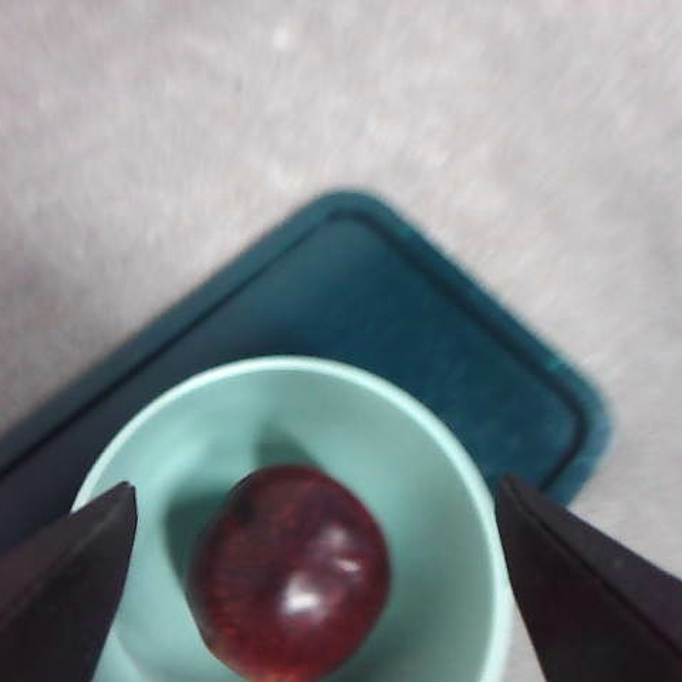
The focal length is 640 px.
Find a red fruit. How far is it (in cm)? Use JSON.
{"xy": [287, 586], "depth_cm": 17.2}
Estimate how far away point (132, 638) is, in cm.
20.0
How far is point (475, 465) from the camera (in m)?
0.25
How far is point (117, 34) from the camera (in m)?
0.32
